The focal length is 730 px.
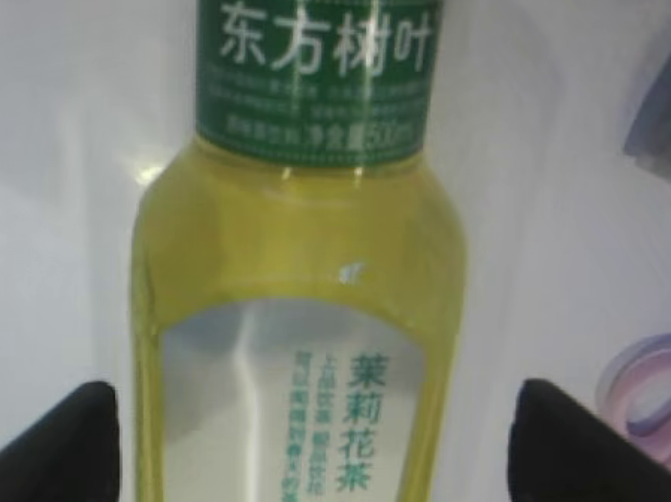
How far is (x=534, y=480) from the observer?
11.0 centimetres

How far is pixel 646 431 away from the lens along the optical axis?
206 millimetres

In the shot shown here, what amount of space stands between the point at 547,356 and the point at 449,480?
4.8 cm

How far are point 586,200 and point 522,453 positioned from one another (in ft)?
0.26

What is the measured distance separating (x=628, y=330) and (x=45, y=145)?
0.15 metres

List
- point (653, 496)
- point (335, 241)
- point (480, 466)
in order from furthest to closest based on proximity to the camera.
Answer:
point (480, 466) → point (335, 241) → point (653, 496)

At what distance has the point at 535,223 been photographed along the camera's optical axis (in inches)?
6.99

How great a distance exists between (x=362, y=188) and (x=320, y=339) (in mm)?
25

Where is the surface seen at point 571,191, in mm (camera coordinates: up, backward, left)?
(14, -174, -55)

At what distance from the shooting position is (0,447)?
7.89 inches

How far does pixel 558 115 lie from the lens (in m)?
0.17

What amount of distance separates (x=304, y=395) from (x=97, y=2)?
9.2 centimetres

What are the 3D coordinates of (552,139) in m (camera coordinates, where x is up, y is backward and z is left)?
(0.025, -0.168, -0.049)

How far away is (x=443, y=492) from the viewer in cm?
21.6

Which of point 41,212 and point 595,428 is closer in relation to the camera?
point 595,428

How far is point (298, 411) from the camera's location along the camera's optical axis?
0.12m

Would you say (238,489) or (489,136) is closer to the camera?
(238,489)

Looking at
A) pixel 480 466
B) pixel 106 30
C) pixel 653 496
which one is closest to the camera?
pixel 653 496

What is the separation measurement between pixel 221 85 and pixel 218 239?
0.02 metres

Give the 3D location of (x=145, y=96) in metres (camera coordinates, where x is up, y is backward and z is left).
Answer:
(0.034, -0.158, 0.041)

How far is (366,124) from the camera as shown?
0.368 ft

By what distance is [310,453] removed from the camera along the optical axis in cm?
12.4

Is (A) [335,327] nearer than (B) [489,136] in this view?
Yes
